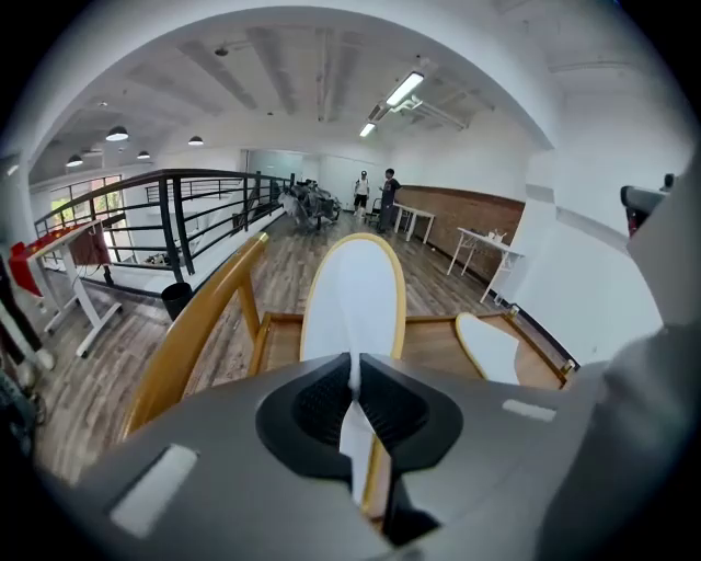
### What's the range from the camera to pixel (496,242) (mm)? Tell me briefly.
The range from the camera to pixel (496,242) is 1666 millimeters.

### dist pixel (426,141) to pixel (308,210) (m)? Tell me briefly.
The straight-line distance between pixel (426,141) and pixel (308,210) is 3.602 meters.

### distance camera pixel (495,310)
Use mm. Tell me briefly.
The depth of pixel (495,310) is 1670 millimeters.

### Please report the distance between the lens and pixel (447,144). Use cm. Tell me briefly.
Pixel (447,144) has a depth from the camera of 279.3 centimeters.

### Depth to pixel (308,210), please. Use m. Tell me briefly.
The depth of pixel (308,210) is 3.840 meters.

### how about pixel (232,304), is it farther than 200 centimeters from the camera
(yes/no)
No

